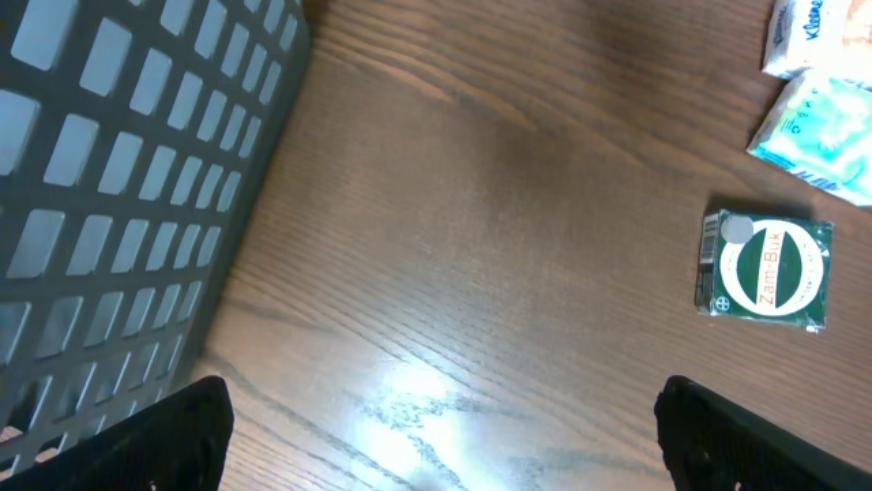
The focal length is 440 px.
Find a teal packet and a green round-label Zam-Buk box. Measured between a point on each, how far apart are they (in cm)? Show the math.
Teal packet: at (812, 138), depth: about 25.3 cm
Green round-label Zam-Buk box: at (765, 253), depth: about 25.6 cm
Offset across the image: about 7.1 cm
Depth offset = 25.6 - 25.3 = 0.3 cm
Straight-line distance = sqrt(offset across the image^2 + depth offset^2) = sqrt(7.1^2 + 0.3^2) = 7.1 cm
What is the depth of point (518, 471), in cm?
29.2
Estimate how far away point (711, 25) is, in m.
0.29
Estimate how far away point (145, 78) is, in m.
0.17
